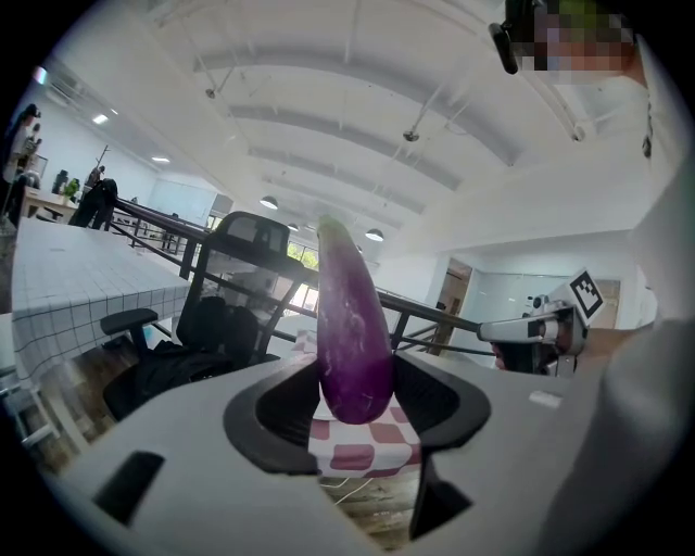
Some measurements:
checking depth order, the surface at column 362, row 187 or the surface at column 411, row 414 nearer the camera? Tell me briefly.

Going with the surface at column 411, row 414.

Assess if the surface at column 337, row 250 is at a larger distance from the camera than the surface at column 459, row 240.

no

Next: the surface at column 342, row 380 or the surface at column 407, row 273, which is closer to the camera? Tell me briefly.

Pretty sure it's the surface at column 342, row 380.

